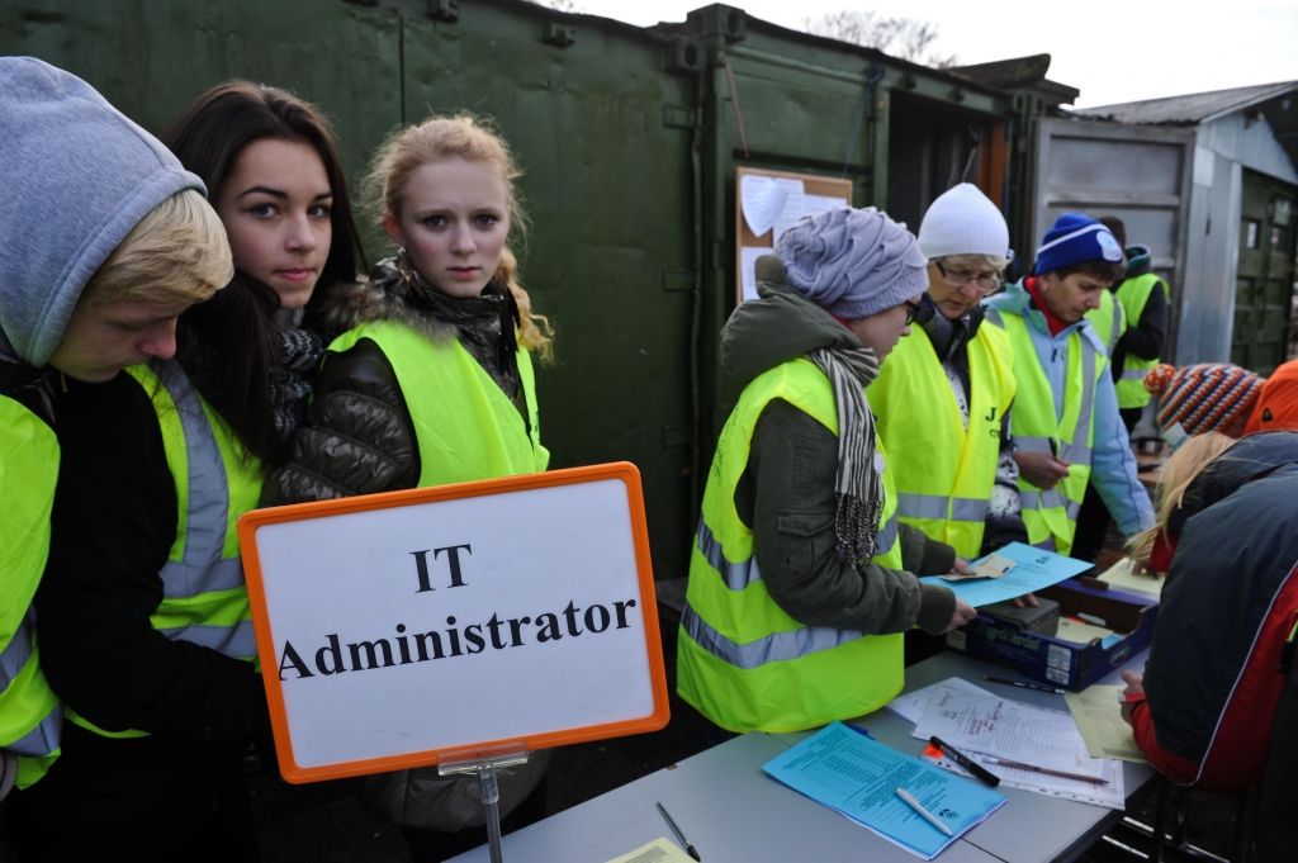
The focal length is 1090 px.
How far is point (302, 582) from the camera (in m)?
1.220
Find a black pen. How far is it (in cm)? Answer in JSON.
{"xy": [1023, 684], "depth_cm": 193.8}
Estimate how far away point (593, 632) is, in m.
1.264
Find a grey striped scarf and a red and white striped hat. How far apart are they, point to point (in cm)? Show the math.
Grey striped scarf: pixel (854, 451), depth ≈ 168.7 cm
Red and white striped hat: pixel (1202, 396), depth ≈ 192.0 cm
Gap in the image plane ≈ 66.5 cm
Depth gap = 192.0 - 168.7 = 23.3 cm
Total distance = sqrt(gap in the image plane^2 + depth gap^2) = sqrt(66.5^2 + 23.3^2) = 70.5 cm
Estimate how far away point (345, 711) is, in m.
1.244
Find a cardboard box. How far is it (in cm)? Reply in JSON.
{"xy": [1061, 652], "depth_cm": 191.1}
